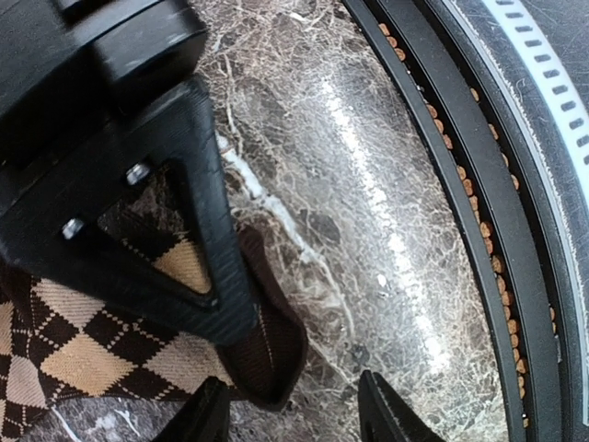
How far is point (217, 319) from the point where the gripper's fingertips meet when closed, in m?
0.03

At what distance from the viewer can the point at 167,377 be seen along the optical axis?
0.12 meters

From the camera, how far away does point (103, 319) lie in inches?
4.70

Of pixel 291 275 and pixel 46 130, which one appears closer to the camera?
pixel 46 130

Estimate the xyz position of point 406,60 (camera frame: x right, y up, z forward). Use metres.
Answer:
(0.061, 0.082, 0.139)

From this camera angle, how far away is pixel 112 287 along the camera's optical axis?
0.07 meters

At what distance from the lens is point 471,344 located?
0.12 meters

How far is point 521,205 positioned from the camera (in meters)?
0.12

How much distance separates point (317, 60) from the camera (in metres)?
0.14

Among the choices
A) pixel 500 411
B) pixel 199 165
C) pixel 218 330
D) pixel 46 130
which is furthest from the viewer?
pixel 500 411

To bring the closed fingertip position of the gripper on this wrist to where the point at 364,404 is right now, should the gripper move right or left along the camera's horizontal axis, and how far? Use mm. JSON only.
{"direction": "right", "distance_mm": 22}

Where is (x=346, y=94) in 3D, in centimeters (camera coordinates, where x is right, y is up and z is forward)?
(2.7, 5.7, 13.3)

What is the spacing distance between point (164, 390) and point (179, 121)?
0.11 m

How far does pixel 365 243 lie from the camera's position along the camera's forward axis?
0.415 ft

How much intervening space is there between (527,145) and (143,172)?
171mm

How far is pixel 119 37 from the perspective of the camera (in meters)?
0.04

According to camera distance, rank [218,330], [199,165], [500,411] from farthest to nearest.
[500,411]
[218,330]
[199,165]

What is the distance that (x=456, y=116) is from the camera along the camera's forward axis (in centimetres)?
13.0

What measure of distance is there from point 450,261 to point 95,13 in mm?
144

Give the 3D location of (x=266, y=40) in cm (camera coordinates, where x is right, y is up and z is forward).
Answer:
(-1.0, 8.9, 13.7)

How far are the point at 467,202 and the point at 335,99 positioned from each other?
75 mm

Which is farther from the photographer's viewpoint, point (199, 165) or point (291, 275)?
point (291, 275)

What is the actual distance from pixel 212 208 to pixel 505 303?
141 millimetres

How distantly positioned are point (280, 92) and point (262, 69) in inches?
0.61

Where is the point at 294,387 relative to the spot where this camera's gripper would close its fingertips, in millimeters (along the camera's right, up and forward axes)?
(1, -16, 29)

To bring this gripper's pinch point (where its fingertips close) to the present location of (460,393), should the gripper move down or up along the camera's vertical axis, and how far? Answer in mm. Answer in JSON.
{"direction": "down", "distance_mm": 26}
